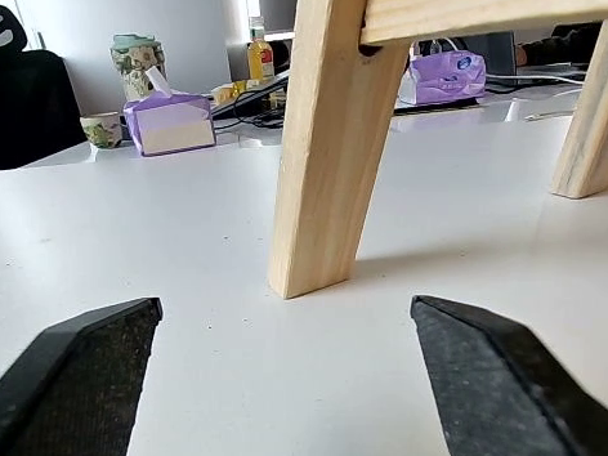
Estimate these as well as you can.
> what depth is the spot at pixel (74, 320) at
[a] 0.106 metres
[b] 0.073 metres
b
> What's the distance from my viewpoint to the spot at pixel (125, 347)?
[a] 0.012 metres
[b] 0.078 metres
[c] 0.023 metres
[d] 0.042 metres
b
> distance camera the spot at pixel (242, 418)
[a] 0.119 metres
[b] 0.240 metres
a
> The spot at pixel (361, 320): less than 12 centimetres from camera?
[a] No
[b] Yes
a
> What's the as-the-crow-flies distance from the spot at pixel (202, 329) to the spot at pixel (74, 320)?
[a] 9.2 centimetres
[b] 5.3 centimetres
a
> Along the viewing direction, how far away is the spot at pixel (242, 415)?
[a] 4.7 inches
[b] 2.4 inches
a
